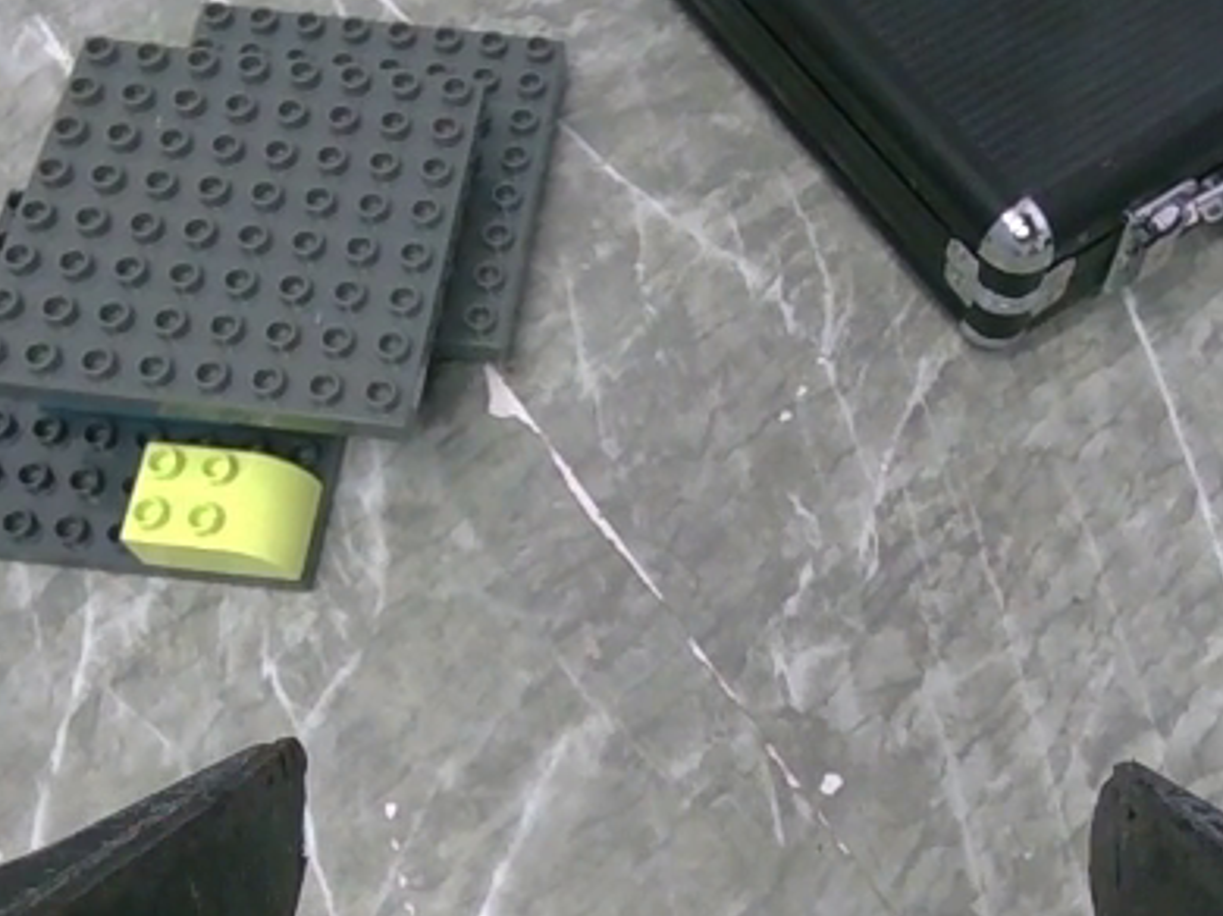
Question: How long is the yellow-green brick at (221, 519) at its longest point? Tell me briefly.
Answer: Estimated 2.0 inches.

